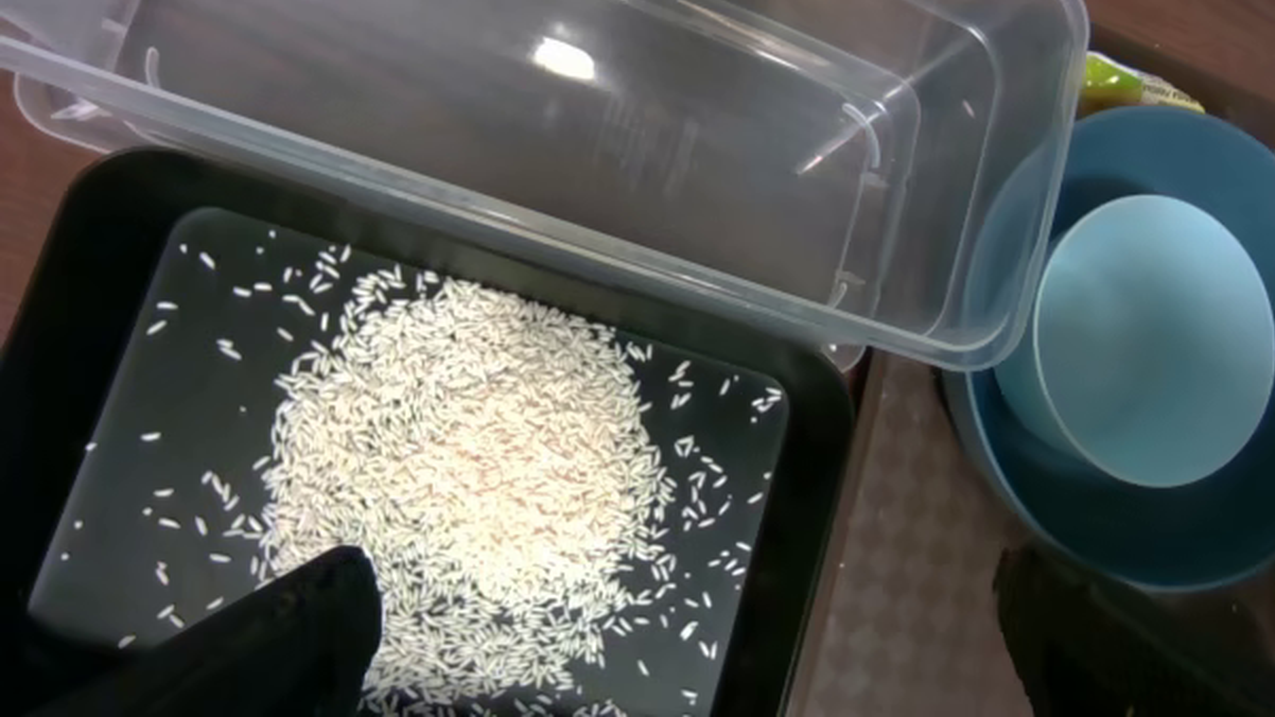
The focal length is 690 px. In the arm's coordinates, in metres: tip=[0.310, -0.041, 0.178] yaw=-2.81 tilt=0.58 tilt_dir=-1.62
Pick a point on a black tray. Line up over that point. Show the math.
Black tray: pixel (134, 198)
Spot straight below the gripper: (570, 456)
Gap right in the picture ≈ -0.151 m
Gap up in the picture ≈ 0.089 m
Picture right, in the arm's axes = (cos(yaw), sin(yaw)) = (cos(-2.81), sin(-2.81)) = (-0.946, -0.326)
Picture up, in the arm's axes = (-sin(yaw), cos(yaw)) = (0.326, -0.946)
Move = gap right * picture right + gap up * picture up = -0.151 * (-0.946, -0.326) + 0.089 * (0.326, -0.946) = (0.172, -0.035) m
Target = tip + move = (0.310, -0.041) + (0.172, -0.035) = (0.482, -0.076) m
Distance to move = sqrt(0.172^2 + (-0.035)^2) = 0.176 m
Lined up already (within 0.02 m)? 0.176 >= 0.02, so no
